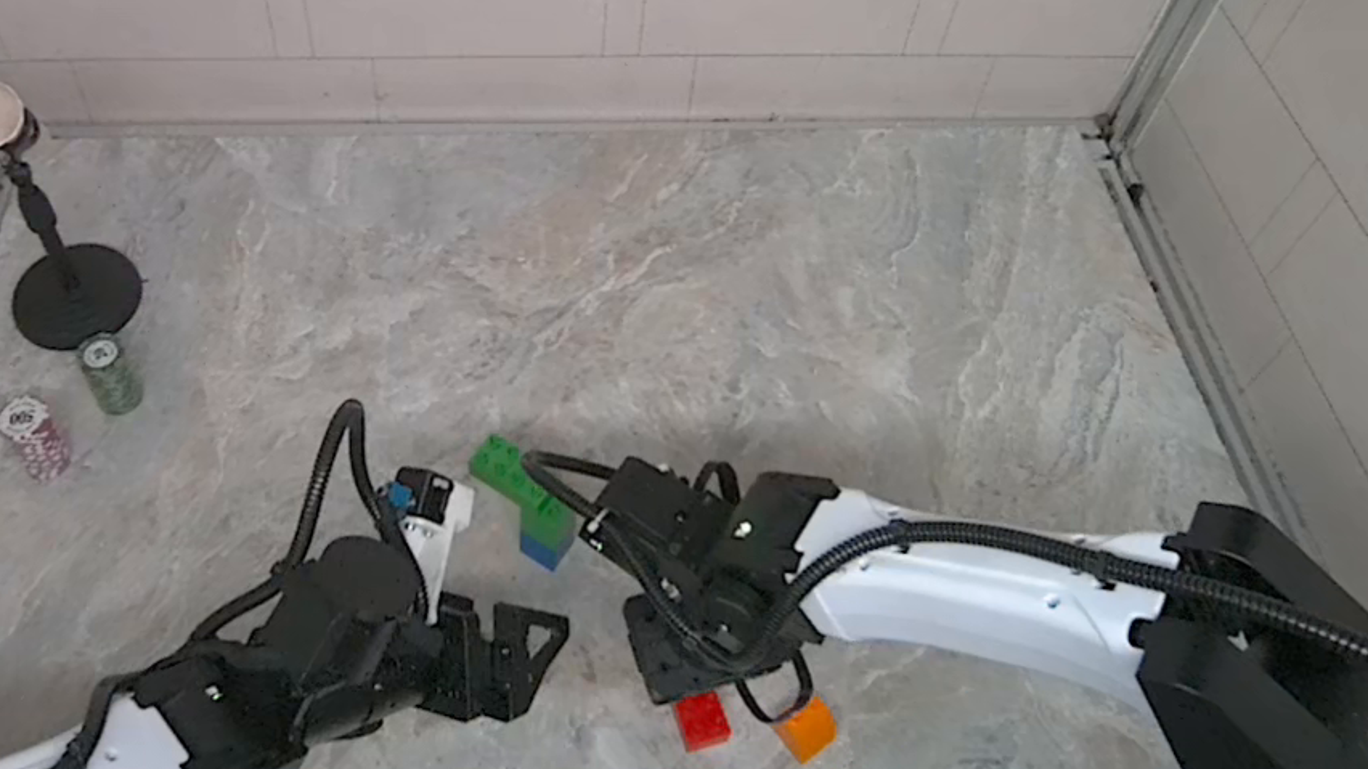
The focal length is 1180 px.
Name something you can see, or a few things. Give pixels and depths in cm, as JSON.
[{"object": "long red lego brick", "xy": [704, 724], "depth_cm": 82.1}, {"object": "long green lego brick", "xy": [495, 456], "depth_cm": 87.1}, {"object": "green can", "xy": [118, 381], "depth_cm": 96.4}, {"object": "orange square lego brick", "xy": [813, 731], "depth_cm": 82.6}, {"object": "pink white small cup", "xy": [42, 447], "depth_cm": 92.4}, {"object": "black microphone stand", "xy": [84, 297], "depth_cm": 106.0}]
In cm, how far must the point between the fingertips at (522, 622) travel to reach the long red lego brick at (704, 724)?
14.8
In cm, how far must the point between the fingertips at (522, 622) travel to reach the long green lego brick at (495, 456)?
12.1
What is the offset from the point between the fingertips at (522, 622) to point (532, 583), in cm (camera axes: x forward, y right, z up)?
9.6, 0.8, -0.3
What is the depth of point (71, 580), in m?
0.897
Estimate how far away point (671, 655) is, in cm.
76.3
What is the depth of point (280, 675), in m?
0.622
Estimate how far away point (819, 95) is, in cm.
122.5
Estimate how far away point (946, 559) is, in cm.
54.1
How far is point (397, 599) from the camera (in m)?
0.630
